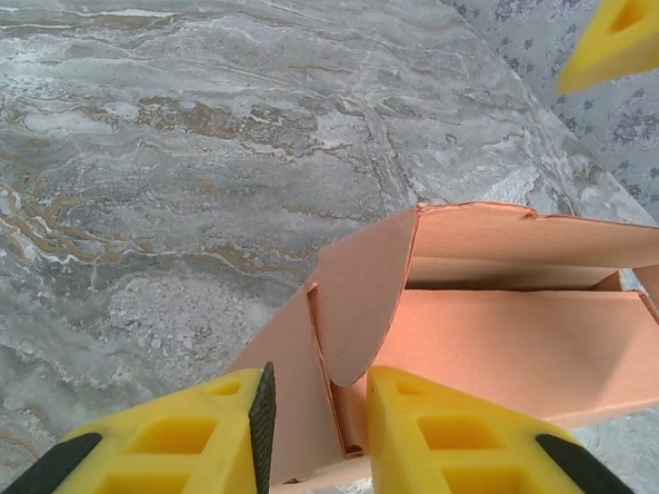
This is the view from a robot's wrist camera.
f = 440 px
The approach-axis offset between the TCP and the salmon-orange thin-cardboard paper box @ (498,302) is 39 millimeters.
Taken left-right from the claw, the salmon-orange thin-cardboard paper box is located 54 millimeters right.
